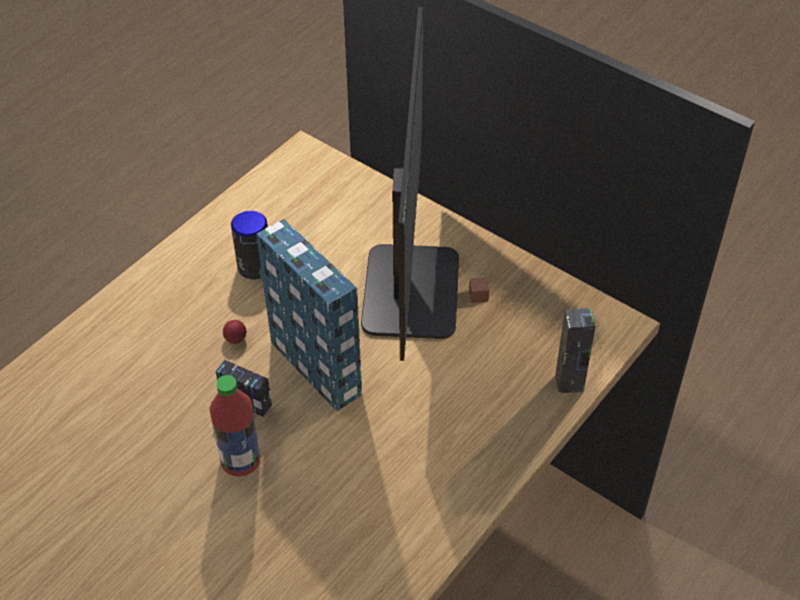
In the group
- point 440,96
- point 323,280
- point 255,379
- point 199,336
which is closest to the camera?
point 323,280

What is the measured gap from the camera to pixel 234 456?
1.932 meters

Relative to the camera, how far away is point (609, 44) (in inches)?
163.38

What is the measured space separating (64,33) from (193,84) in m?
0.551

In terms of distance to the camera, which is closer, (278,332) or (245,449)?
(245,449)

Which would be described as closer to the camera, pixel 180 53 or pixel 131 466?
pixel 131 466

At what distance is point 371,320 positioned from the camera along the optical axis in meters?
2.178

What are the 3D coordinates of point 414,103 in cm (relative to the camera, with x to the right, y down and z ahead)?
(2.3, -30.7, 190.8)

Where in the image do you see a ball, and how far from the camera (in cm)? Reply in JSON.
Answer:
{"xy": [234, 331], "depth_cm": 212.7}

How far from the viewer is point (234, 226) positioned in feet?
7.143

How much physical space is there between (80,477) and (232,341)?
0.349 metres

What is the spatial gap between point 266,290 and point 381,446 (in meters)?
0.323

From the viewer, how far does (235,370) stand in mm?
2023

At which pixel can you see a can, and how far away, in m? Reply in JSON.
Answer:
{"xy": [247, 242], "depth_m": 2.177}

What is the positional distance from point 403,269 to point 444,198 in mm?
857

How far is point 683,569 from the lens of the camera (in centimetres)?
284.9

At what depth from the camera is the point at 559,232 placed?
2469 millimetres

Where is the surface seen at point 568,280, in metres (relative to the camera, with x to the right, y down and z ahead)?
(0.311, -0.036, 2.252)

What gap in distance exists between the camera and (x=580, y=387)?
207.3 centimetres
